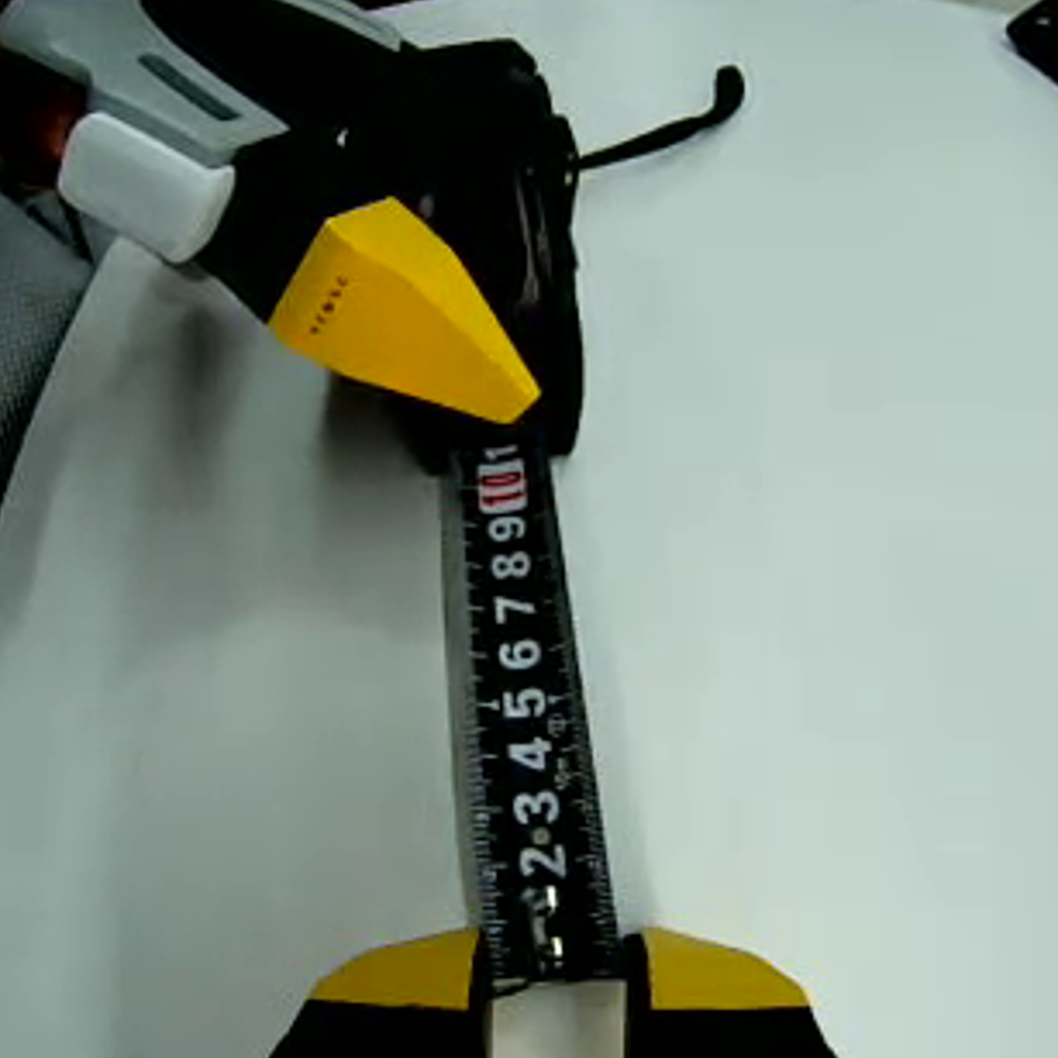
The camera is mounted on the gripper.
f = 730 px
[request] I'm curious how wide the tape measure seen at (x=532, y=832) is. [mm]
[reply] 22
